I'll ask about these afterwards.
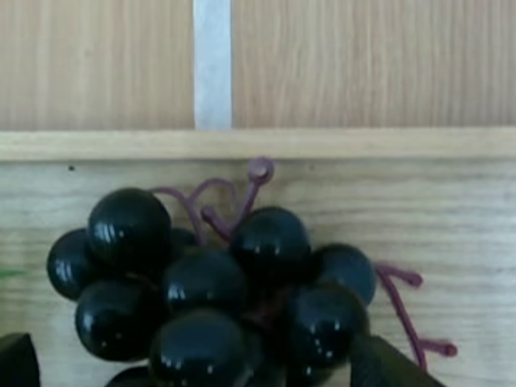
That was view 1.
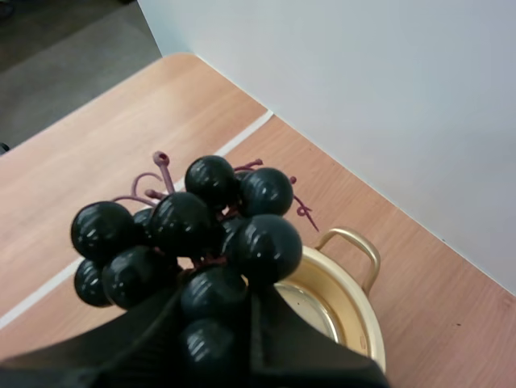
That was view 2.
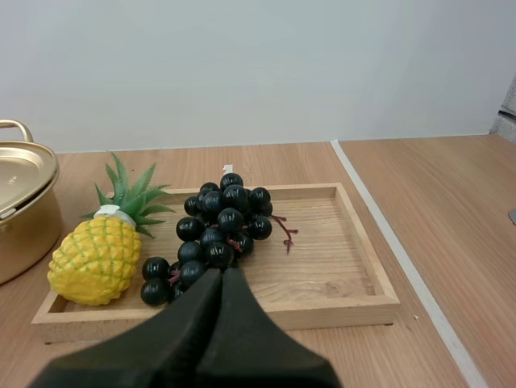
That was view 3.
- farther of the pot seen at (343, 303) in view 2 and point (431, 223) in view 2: Point (431, 223) in view 2.
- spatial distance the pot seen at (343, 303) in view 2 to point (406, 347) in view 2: 88 millimeters.
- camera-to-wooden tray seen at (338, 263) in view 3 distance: 276 millimeters.
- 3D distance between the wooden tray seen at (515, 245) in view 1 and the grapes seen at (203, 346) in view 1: 97 millimeters.
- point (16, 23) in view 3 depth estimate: 370 millimeters.
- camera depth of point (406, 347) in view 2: 284 millimeters.
